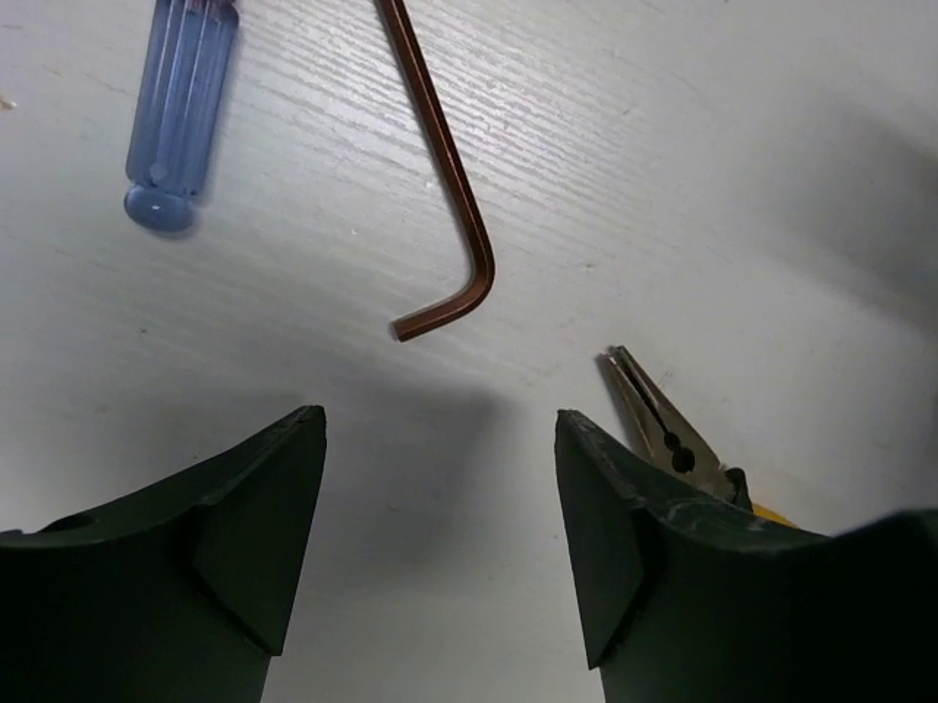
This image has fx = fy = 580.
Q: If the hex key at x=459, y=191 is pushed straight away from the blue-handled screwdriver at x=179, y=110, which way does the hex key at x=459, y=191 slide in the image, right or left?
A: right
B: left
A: A
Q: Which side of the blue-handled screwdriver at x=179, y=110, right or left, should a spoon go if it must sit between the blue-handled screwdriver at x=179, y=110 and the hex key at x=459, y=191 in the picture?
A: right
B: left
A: A
